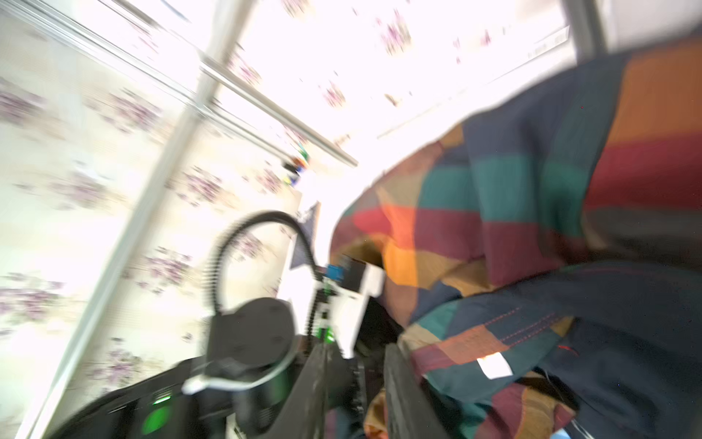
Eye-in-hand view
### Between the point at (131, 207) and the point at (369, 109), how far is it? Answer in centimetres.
64.3 cm.

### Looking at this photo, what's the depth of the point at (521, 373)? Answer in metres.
0.152 m.

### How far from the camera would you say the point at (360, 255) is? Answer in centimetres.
28.3 cm.

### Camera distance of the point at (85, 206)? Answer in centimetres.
56.5 cm.

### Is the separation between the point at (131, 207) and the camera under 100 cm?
Yes.

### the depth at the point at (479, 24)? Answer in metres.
0.437 m.

